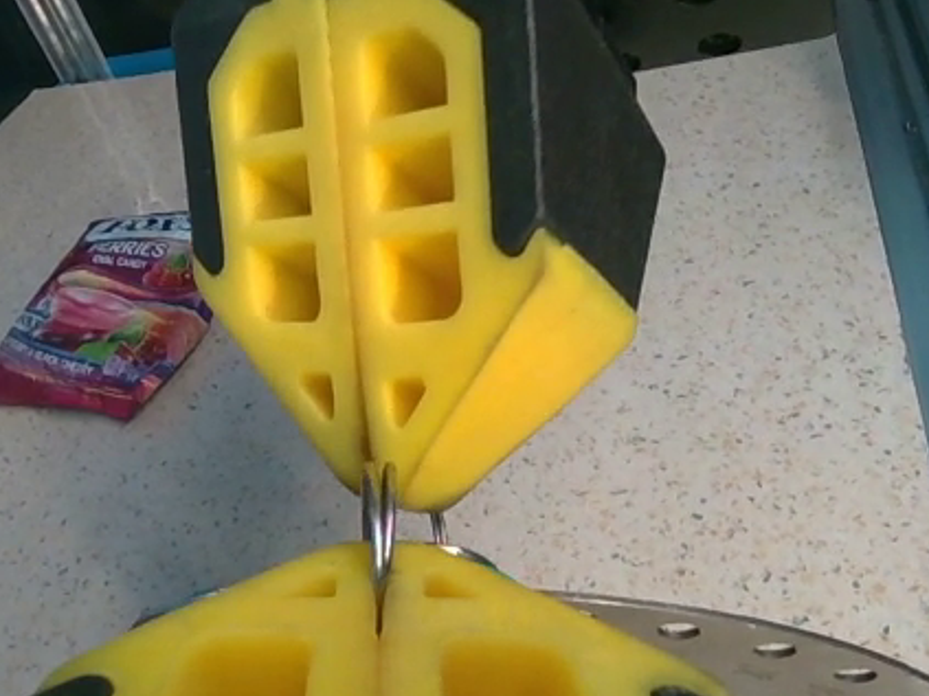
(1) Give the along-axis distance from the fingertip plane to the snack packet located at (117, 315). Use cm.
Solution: 34.2
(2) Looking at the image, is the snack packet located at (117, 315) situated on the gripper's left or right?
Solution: left
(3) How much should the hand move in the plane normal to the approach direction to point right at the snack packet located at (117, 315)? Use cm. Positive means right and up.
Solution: [-14.7, -15.9]
